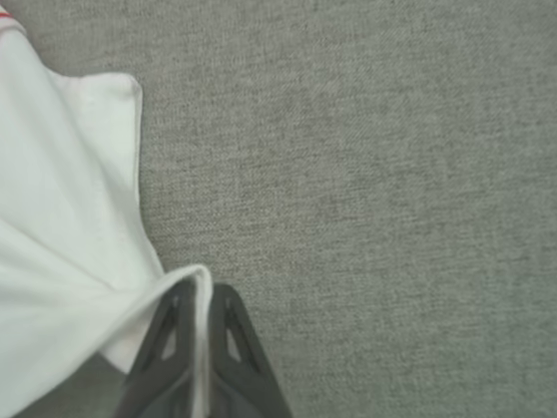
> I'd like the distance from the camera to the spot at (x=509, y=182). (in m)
0.140
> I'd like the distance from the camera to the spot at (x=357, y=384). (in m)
0.126
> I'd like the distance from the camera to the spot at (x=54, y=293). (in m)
0.117
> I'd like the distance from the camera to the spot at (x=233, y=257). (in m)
0.136
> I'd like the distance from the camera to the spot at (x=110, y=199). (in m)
0.126
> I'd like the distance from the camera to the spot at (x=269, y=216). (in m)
0.139
